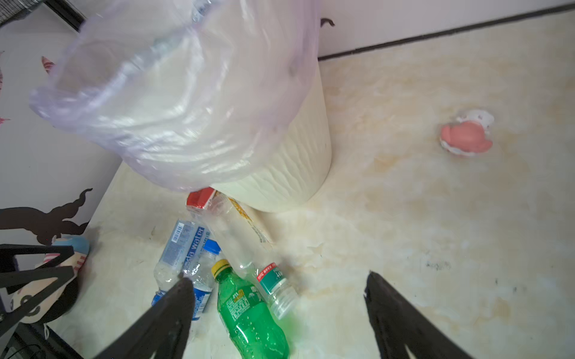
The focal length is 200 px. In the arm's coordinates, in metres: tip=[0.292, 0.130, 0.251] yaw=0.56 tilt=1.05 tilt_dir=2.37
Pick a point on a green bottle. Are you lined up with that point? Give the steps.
Green bottle: pixel (249, 310)
Where the gripper would land if lowered straight down: (345, 298)
Offset right in the picture ≈ -0.127 m
Offset up in the picture ≈ -0.014 m
Picture right, in the arm's axes = (cos(yaw), sin(yaw)) = (cos(0.56), sin(0.56)) = (0.847, 0.531)
Picture up, in the arm's axes = (-sin(yaw), cos(yaw)) = (-0.531, 0.847)
Move = offset right * picture right + offset up * picture up = -0.127 * (0.847, 0.531) + (-0.014) * (-0.531, 0.847) = (-0.100, -0.079) m
New position = tip + move = (0.292, 0.130) + (-0.100, -0.079) = (0.192, 0.051) m
Length of the move = sqrt((-0.100)^2 + (-0.079)^2) = 0.127 m
Lined up (within 0.02 m)? 0.127 >= 0.02, so no
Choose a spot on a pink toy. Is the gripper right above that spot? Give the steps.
Pink toy: pixel (464, 136)
Where the gripper would land if lowered straight down: (345, 298)
Offset right in the picture ≈ 0.200 m
Offset up in the picture ≈ 0.186 m
Picture right, in the arm's axes = (cos(yaw), sin(yaw)) = (cos(0.56), sin(0.56)) = (0.847, 0.531)
Picture up, in the arm's axes = (-sin(yaw), cos(yaw)) = (-0.531, 0.847)
Move = offset right * picture right + offset up * picture up = 0.200 * (0.847, 0.531) + 0.186 * (-0.531, 0.847) = (0.071, 0.264) m
New position = tip + move = (0.292, 0.130) + (0.071, 0.264) = (0.363, 0.394) m
Length of the move = sqrt(0.071^2 + 0.264^2) = 0.273 m
Lined up (within 0.02 m)? 0.273 >= 0.02, so no
